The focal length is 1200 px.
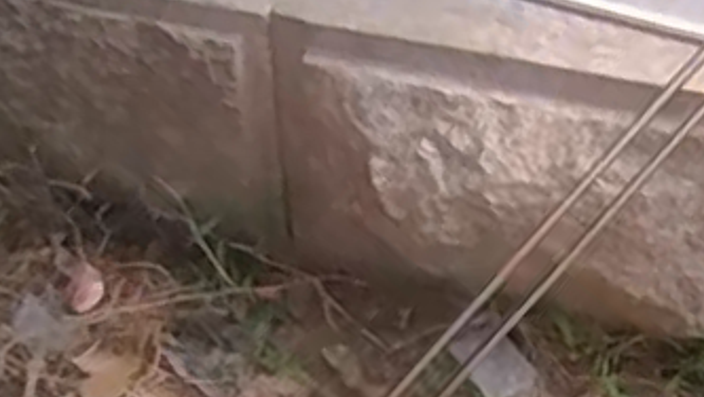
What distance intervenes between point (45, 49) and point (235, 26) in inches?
7.12

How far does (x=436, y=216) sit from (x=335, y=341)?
0.23m

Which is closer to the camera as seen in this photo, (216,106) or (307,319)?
(216,106)

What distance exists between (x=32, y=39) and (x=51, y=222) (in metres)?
0.19

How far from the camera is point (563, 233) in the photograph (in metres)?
0.96

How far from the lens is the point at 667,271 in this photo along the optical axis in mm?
975

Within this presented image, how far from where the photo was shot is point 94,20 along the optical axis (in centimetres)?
103.9

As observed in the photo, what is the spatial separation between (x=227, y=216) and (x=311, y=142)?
0.12m

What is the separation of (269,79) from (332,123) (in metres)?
0.08

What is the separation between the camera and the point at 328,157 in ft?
3.48

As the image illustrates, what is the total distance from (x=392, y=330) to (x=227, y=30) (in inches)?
13.11

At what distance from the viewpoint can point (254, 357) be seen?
1144 millimetres

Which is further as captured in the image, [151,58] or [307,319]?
[307,319]

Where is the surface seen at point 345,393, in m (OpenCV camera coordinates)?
(-0.006, 0.182, 1.125)

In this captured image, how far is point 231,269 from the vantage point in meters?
1.16

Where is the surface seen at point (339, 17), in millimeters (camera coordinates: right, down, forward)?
(-10, -151, 1006)

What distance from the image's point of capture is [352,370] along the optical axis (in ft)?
3.73

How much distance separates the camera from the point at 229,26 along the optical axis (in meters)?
1.01

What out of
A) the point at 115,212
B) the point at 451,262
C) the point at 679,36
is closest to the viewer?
the point at 679,36

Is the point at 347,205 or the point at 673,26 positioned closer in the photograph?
the point at 673,26

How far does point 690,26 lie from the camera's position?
967 mm

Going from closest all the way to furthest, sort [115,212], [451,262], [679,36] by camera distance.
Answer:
1. [679,36]
2. [451,262]
3. [115,212]

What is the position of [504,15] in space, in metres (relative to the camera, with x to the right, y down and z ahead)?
(0.125, -0.150, 0.980)
